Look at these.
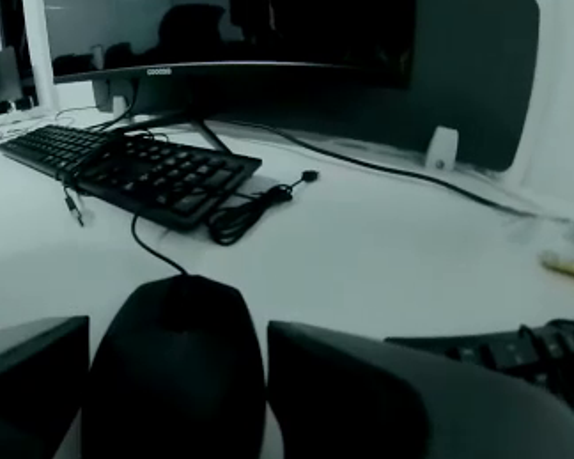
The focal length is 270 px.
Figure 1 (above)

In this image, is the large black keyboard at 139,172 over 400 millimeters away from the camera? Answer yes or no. No
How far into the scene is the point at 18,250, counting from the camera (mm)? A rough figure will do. Relative to the camera, the point at 18,250 sits at a depth of 135 millimeters.
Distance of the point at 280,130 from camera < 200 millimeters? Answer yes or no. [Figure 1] No
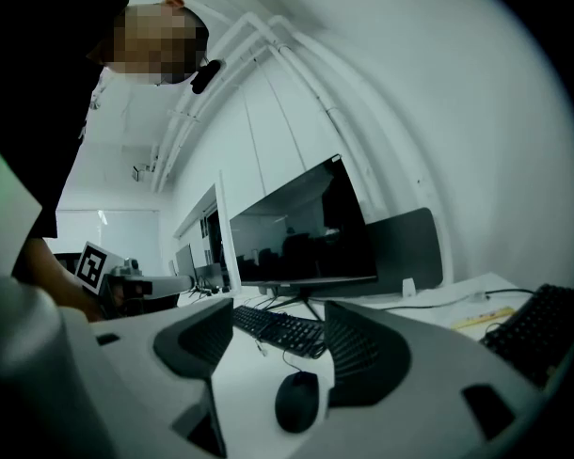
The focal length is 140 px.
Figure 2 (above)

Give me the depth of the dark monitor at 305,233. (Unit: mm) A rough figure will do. In this image, the depth of the dark monitor at 305,233 is roughly 453 millimeters.
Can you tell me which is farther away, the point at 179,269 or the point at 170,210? Measured from the camera, the farther of the point at 179,269 and the point at 170,210 is the point at 170,210.
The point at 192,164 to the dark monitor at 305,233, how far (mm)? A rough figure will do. The actual distance between the point at 192,164 and the dark monitor at 305,233 is close to 2145 millimeters.
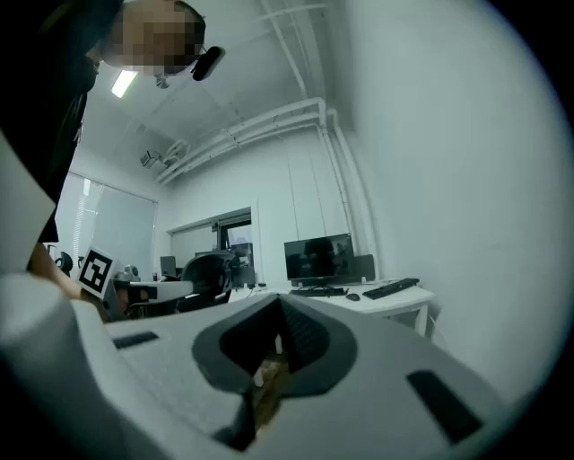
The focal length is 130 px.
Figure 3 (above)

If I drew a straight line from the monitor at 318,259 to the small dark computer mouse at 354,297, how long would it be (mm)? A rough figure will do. A string stretched from the monitor at 318,259 to the small dark computer mouse at 354,297 would measure 460 millimeters.
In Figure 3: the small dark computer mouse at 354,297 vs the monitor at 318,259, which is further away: Of the small dark computer mouse at 354,297 and the monitor at 318,259, the one with the larger depth is the monitor.
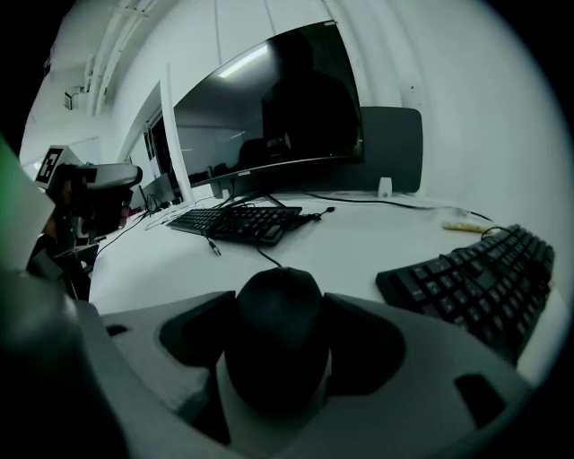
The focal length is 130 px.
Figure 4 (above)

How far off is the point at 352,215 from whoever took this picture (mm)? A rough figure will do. The camera's distance to the point at 352,215 comes out to 263 millimeters.
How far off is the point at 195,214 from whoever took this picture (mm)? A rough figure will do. Measured from the camera, the point at 195,214 is 384 millimeters away.
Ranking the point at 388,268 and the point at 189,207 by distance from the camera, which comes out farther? Of the point at 388,268 and the point at 189,207, the one farther from the camera is the point at 189,207.
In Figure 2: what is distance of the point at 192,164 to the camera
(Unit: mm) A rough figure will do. In camera coordinates, the point at 192,164 has a depth of 1729 millimeters.
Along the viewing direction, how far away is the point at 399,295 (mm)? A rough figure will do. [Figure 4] In camera coordinates, the point at 399,295 has a depth of 88 millimeters.
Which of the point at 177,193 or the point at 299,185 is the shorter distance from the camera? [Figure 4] Between the point at 177,193 and the point at 299,185, the one closer to the camera is the point at 299,185.
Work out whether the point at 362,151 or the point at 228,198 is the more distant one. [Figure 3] From the camera's viewpoint, the farther of the point at 362,151 and the point at 228,198 is the point at 228,198.
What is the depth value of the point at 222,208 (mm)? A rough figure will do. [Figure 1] Along the camera's viewing axis, the point at 222,208 is 211 millimeters out.
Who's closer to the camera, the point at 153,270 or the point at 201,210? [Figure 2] Measured from the camera, the closer of the point at 153,270 and the point at 201,210 is the point at 201,210.
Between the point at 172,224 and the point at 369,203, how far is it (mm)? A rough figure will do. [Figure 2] The distance of the point at 369,203 from the point at 172,224 is about 3277 millimeters.
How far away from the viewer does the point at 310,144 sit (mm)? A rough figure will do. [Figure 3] In camera coordinates, the point at 310,144 has a depth of 1634 millimeters.
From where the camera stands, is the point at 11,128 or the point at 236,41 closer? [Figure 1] Of the point at 11,128 and the point at 236,41, nearest the camera position is the point at 236,41.
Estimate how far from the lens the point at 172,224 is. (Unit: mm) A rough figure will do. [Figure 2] The camera depth at the point at 172,224 is 2426 millimeters.
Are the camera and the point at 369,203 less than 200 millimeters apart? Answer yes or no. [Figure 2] No
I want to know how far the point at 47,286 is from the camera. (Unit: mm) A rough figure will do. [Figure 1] Along the camera's viewing axis, the point at 47,286 is 121 millimeters out.
